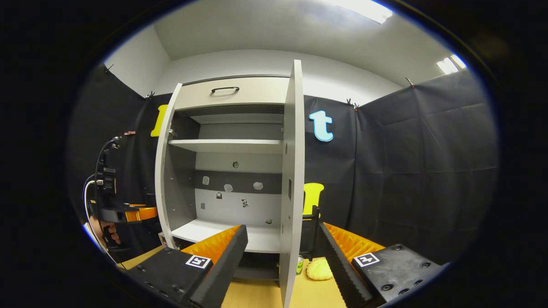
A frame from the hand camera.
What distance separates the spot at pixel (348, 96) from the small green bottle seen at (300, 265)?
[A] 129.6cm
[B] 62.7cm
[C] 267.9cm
A
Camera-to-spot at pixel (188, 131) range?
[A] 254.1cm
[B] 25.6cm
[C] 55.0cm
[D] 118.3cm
C
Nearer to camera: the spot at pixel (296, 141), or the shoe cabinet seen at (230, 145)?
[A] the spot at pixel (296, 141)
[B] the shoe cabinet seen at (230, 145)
A
